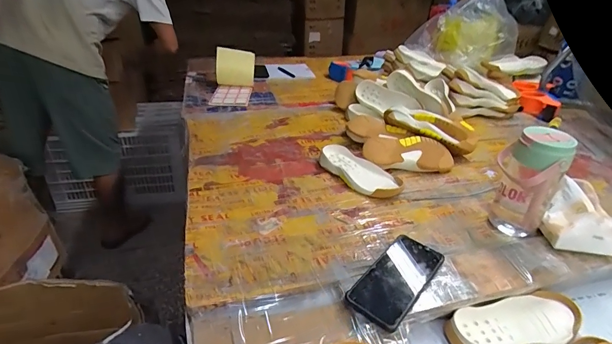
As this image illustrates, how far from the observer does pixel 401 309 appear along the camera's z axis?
47.9 centimetres

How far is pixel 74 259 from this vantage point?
1.542 meters

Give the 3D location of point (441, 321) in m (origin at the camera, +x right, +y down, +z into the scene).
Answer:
(0.202, 0.223, 0.534)

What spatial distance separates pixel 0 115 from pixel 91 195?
50.8 centimetres

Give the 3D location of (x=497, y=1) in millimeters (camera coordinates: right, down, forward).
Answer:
(735, -652, 1371)

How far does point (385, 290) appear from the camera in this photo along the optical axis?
1.660 ft

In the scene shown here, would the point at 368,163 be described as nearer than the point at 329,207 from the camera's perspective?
No

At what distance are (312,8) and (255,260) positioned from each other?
8.183ft

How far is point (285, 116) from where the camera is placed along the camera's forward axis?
42.21 inches

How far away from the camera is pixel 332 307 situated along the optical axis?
1.635 feet

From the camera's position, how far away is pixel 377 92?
1078 mm

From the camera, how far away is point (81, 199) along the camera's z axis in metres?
1.777

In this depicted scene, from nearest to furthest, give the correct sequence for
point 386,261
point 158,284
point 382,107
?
point 386,261
point 382,107
point 158,284

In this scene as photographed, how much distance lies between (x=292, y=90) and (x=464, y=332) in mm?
972

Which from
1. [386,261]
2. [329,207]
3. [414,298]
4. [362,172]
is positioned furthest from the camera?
[362,172]

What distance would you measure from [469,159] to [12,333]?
47.45 inches

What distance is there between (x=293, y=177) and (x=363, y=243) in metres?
0.239

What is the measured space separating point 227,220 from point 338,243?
0.671 feet

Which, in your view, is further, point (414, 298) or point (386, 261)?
point (386, 261)

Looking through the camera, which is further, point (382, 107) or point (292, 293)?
point (382, 107)

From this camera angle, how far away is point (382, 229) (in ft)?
2.107

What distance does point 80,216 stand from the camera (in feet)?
5.717

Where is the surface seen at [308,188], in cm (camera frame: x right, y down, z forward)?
(0.6, 3.3, 74.6)
